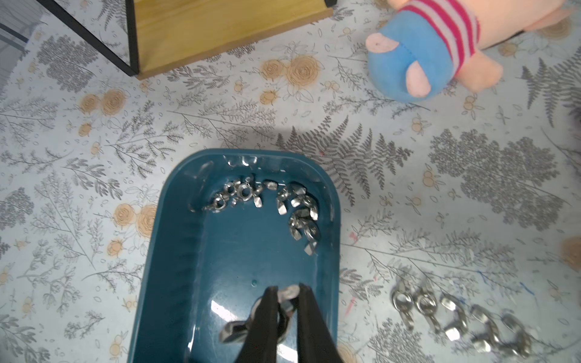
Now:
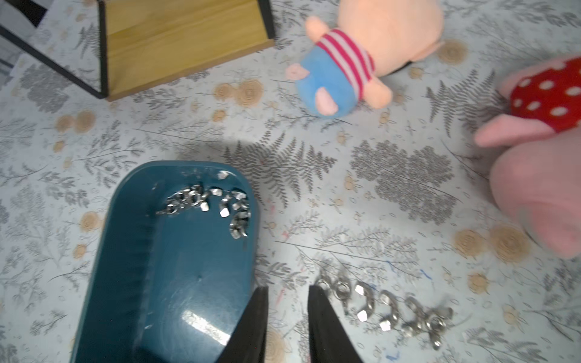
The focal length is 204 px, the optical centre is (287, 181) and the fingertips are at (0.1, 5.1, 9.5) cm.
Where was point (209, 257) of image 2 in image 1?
[265, 260]
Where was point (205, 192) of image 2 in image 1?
[258, 185]
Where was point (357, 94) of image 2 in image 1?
[454, 72]
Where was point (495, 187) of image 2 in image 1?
out of view
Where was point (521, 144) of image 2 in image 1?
out of view
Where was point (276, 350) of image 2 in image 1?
out of view
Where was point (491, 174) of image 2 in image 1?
out of view
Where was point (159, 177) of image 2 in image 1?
[212, 167]
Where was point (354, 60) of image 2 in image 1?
[460, 28]
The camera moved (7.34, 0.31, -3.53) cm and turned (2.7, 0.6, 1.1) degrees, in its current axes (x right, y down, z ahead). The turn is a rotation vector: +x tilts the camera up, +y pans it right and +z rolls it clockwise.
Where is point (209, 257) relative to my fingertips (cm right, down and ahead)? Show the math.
Same point in image 1: (265, 260)
Lens distortion: small
Without the rotation = (265, 260) rotated by (-2.7, -0.6, -1.1) degrees = (264, 272)
Parallax in x = 264 - 209 = 55 px
Pixels from centre = 264 - 287 = -23 px
Depth = (focal length * move right - pixels from centre * move ahead) / parallax = (204 * 7.34 - (-23) * (-3.53)) / 55 = (1497.36 - 81.19) / 55 = 1416.17 / 55 = 25.7 cm
Right of the camera ~ -9.9 cm
Down from the camera ~ 8.9 cm
Offset = (right, down, depth) - fingertips = (-9.9, 8.9, 25.7) - (0.1, 5.1, 9.5) = (-10.0, 3.8, 16.2) cm
Between the fingers? no
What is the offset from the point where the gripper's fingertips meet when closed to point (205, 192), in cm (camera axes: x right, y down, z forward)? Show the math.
Same point in image 1: (258, 185)
Lens distortion: small
Without the rotation = (258, 185) rotated by (-2.7, -0.6, -1.1) degrees = (256, 195)
Parallax in x = 256 - 205 = 51 px
Pixels from centre = 256 - 287 = -31 px
Depth = (focal length * move right - pixels from centre * move ahead) / parallax = (204 * 7.34 - (-31) * (-3.53)) / 51 = (1497.36 - 109.43) / 51 = 1387.93 / 51 = 27.2 cm
Right of the camera = (x - centre x) * depth / focal length = (205 - 287) * 27.2 / 204 = -10.9 cm
Down from the camera = (y - centre y) * depth / focal length = (192 - 181) * 27.2 / 204 = 1.5 cm
Offset = (right, down, depth) - fingertips = (-10.9, 1.5, 27.2) - (0.1, 5.1, 9.5) = (-11.0, -3.6, 17.7) cm
Between the fingers? no
